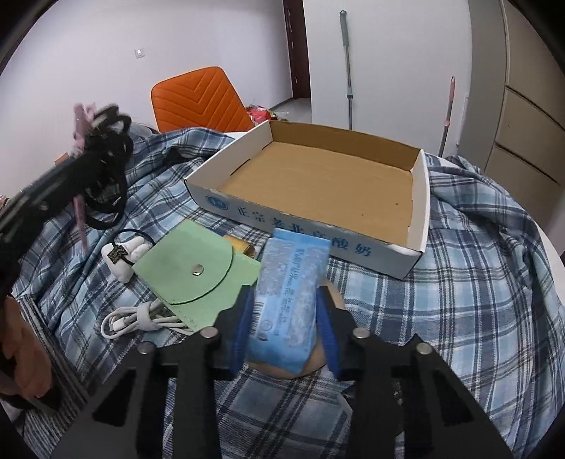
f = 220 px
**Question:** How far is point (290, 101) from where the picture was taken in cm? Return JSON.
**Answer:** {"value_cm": 342.6}

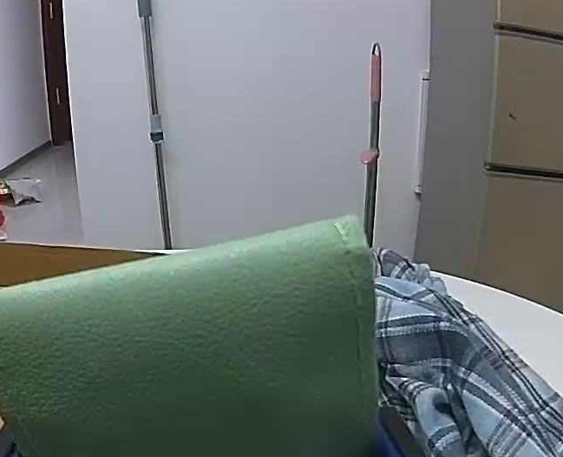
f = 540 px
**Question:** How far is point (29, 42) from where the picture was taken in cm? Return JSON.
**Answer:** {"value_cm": 354.4}

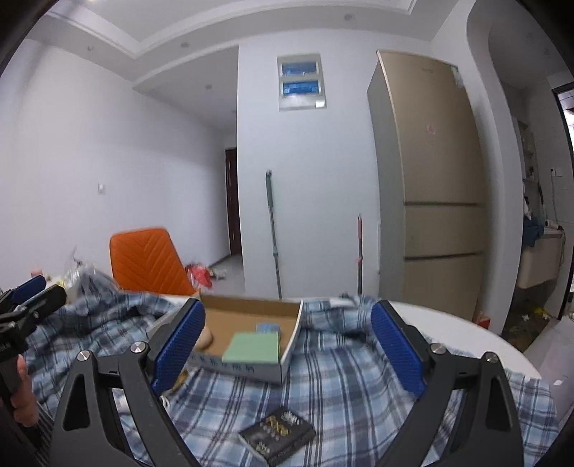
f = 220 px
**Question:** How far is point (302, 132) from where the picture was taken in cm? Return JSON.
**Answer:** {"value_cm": 135.4}

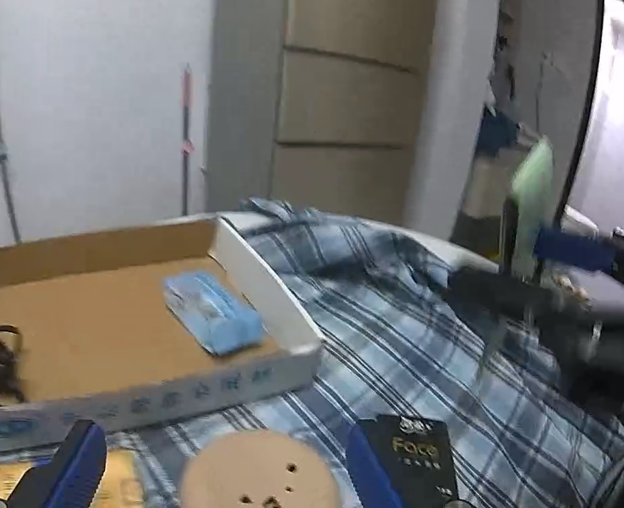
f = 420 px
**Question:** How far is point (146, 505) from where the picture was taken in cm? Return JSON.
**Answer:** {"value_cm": 16.7}

